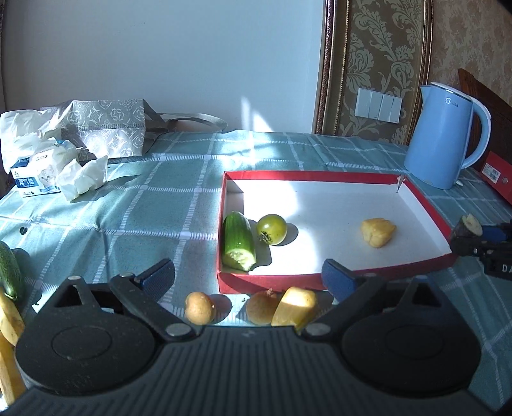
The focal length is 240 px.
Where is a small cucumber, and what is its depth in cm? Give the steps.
Location: (239, 253)
Endpoints: (223, 240), (253, 241)
Span in the image = √((253 - 223)² + (241 - 240)²) = 30 px
Real span ≈ 3.0 cm
Depth = focal length × real span / span in the image = 240 × 3.0 / 30 = 24.0 cm
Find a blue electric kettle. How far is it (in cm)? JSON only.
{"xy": [434, 158], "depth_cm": 40.6}
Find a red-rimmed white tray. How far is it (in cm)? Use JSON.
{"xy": [324, 207], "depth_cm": 33.1}
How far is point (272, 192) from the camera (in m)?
0.36
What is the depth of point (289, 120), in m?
0.72
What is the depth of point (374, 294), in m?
0.08
